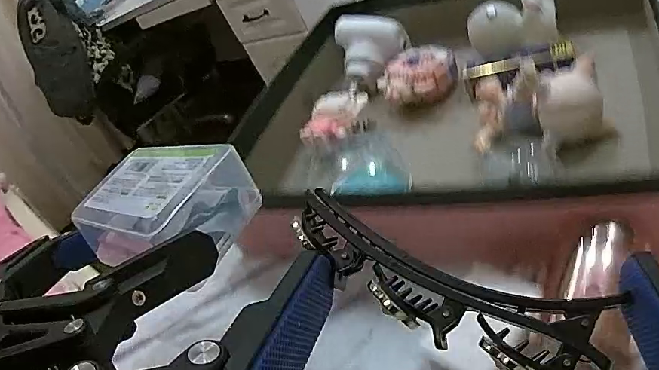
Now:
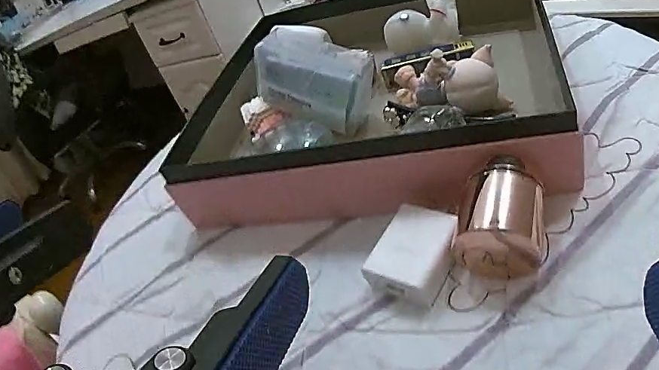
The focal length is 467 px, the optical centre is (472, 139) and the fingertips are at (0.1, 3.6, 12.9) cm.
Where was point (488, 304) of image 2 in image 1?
out of view
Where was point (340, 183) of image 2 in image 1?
[402, 230]
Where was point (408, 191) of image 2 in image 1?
[484, 244]
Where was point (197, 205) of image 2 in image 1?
[241, 232]
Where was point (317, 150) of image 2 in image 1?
[382, 192]
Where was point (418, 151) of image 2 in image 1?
[500, 201]
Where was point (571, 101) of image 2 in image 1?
out of view
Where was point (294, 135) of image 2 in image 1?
[356, 154]
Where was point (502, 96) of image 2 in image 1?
[607, 119]
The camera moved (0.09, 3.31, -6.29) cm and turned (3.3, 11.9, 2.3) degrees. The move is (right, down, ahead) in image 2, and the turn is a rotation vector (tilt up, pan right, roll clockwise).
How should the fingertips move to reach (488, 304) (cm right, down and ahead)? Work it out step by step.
In image 1: out of view, so can't triangulate
Depth by eye: about 22.9 cm
Right of the camera: about 0.8 cm
Down from the camera: about 8.5 cm
From the fingertips = (right, down, depth) - fingertips = (0.8, 8.5, 22.9) - (0.1, 3.6, 12.9) = (0.7, 4.9, 10.0) cm
Between the fingers? no
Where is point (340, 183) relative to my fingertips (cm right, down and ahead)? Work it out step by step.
In image 1: (402, 230)
Lens distortion: small
Without the rotation = (402, 230) rotated by (-3.3, -11.9, -2.3) degrees = (301, 269)
Shift in y = 269 - 183 = 86 px
Pixels from centre = 269 - 139 = 130 px
Depth = (focal length * move down - pixels from centre * move ahead) / shift = (467 * 3.31 - 130 * (-6.29)) / 86 = (1545.77 - (-817.7)) / 86 = 2363.47 / 86 = 27.5 cm
Right of the camera: about -8.1 cm
Down from the camera: about 2.7 cm
From the fingertips = (right, down, depth) - fingertips = (-8.1, 2.7, 27.5) - (0.1, 3.6, 12.9) = (-8.2, -0.9, 14.6) cm
Between the fingers? no
